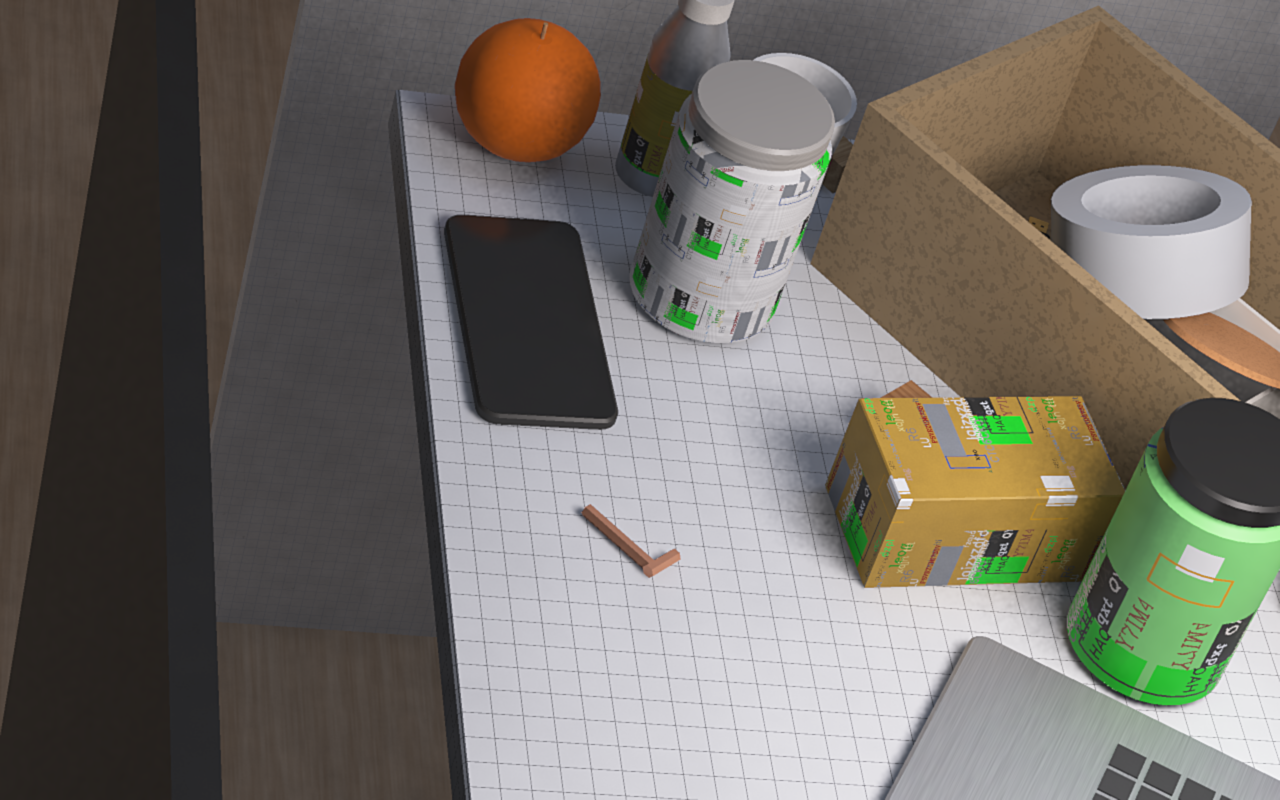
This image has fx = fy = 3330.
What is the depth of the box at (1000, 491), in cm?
174.4
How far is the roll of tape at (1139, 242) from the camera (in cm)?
180.1
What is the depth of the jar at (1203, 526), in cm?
172.3
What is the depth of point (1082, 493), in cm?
171.8
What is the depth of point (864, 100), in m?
2.39
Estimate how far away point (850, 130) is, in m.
2.41
